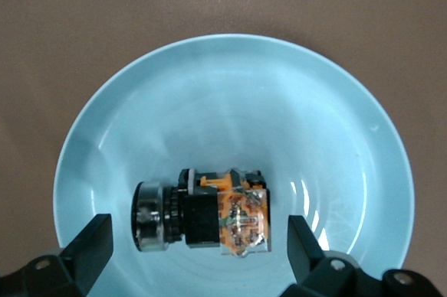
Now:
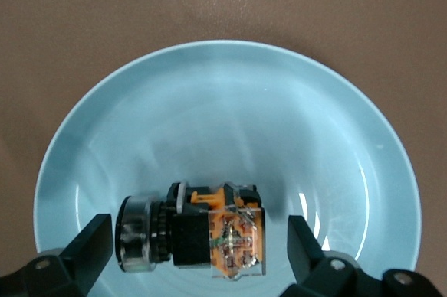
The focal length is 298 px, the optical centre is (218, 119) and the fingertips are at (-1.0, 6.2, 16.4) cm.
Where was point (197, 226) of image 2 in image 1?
[207, 207]
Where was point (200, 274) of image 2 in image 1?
[210, 252]
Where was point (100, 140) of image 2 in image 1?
[113, 131]
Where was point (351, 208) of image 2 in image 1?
[350, 191]
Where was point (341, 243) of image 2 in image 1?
[341, 224]
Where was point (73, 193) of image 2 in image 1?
[89, 184]
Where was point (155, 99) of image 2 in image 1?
[164, 91]
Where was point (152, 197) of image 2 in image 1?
[164, 182]
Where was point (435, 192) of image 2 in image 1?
[428, 175]
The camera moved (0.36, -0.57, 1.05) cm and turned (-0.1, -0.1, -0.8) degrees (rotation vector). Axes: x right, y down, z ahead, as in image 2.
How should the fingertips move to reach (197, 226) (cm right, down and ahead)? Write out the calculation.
Match in image 1: (207, 207)
Lens distortion: small
Corrected for the turn = (207, 207) rotated by (0.1, 0.1, 0.8) degrees = (206, 206)
Shift in y = 206 - 226 = -20 px
Pixels from centre = 206 - 119 = 87 px
Depth = (focal length * move down - pixels from centre * move ahead) / shift = (298 * (-0.57) - 87 * 1.05) / (-20) = (-169.86 - 91.35) / (-20) = -261.21 / (-20) = 13.1 cm
Right of the camera = (x - centre x) * depth / focal length = (197 - 218) * 13.1 / 298 = -0.9 cm
Down from the camera = (y - centre y) * depth / focal length = (226 - 119) * 13.1 / 298 = 4.7 cm
Offset = (right, down, depth) - fingertips = (-0.9, 4.7, 13.1) - (-1.0, 6.2, 16.4) = (0.1, -1.5, -3.3) cm
Between the fingers? maybe
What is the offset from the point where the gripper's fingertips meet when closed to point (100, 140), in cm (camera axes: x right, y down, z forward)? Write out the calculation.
Match in image 1: (113, 131)
Lens distortion: small, but the parallax is too slight for a reliable depth
Depth: about 15.1 cm
Right of the camera = (x - centre x) * depth / focal length = (100 - 218) * 15.1 / 298 = -6.0 cm
Down from the camera = (y - centre y) * depth / focal length = (140 - 119) * 15.1 / 298 = 1.1 cm
Offset = (right, down, depth) - fingertips = (-6.0, 1.1, 15.1) - (-1.0, 6.2, 16.4) = (-5.0, -5.1, -1.3) cm
Between the fingers? no
